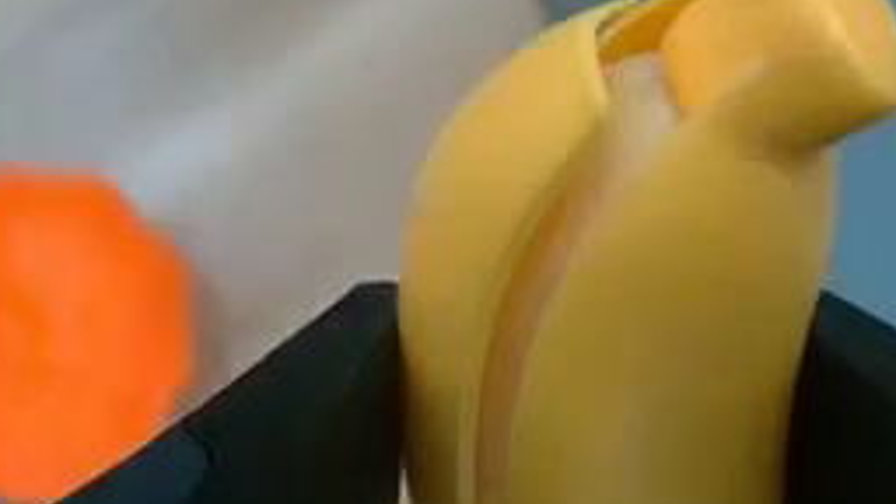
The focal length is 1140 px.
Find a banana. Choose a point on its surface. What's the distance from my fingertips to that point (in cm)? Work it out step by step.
Where the fingertips would meet: at (571, 328), depth: about 11.0 cm
Banana: at (621, 218), depth: about 8.0 cm
Ahead = object depth - fingertip depth = 8.0 - 11.0 = -3.0 cm
Right of the fingertips: about 0.1 cm
Down from the fingertips: about -1.3 cm
Straight-line distance = sqrt(ahead^2 + right^2 + down^2) = sqrt((-3.0)^2 + 0.1^2 + (-1.3)^2) = 3.3 cm
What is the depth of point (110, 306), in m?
0.17
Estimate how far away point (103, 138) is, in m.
0.21
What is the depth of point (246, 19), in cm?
21.8
